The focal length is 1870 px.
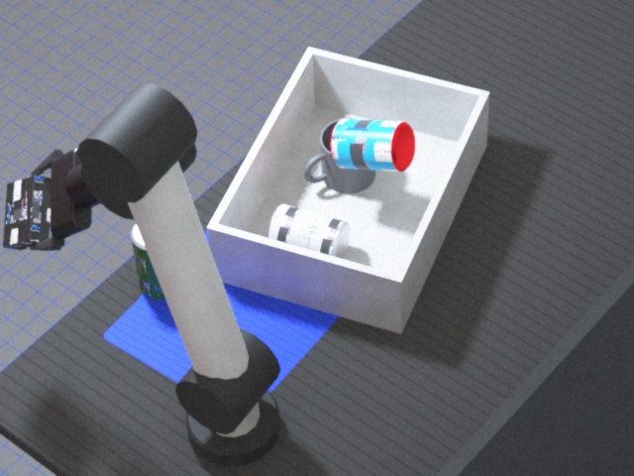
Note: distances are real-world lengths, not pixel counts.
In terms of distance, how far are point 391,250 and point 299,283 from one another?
176 mm

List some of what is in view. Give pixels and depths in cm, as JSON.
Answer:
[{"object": "can", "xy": [372, 145], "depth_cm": 275.1}]

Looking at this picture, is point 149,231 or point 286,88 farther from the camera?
point 286,88

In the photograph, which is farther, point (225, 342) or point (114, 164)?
point (225, 342)

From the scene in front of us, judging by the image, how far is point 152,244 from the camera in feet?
7.656

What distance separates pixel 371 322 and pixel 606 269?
366mm

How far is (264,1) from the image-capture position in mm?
4493

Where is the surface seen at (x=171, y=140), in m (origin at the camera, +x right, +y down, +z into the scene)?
(-0.174, -0.117, 2.238)

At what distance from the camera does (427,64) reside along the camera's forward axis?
121.69 inches

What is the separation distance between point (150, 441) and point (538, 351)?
22.55 inches

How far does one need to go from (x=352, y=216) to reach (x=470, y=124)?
0.230 metres

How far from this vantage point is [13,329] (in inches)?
152.38

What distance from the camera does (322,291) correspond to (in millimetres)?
2726

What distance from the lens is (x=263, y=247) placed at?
2.702 m

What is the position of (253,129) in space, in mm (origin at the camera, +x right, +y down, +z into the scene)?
(-144, -245, 4219)

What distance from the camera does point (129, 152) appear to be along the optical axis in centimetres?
220.0

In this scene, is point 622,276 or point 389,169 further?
point 389,169

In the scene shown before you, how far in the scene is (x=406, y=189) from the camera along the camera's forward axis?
2909 mm
